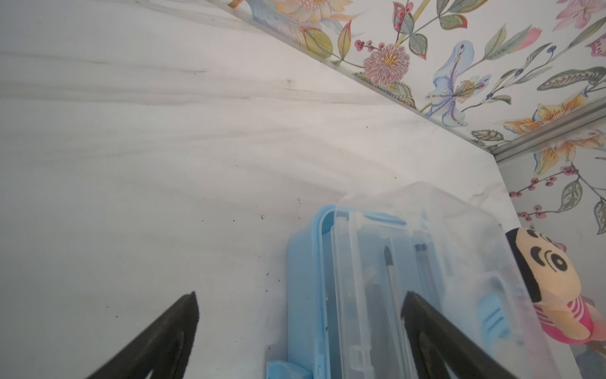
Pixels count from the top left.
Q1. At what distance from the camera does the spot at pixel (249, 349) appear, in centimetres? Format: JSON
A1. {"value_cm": 18.6}

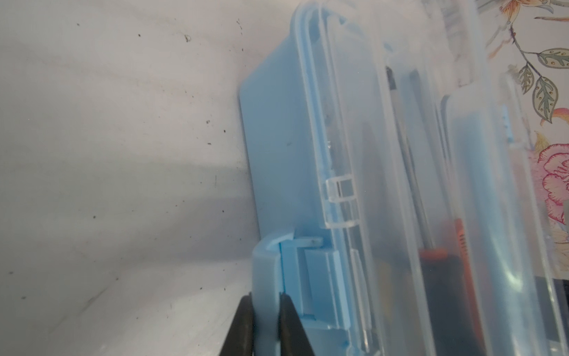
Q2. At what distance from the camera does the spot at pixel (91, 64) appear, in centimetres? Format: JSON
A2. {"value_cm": 10.9}

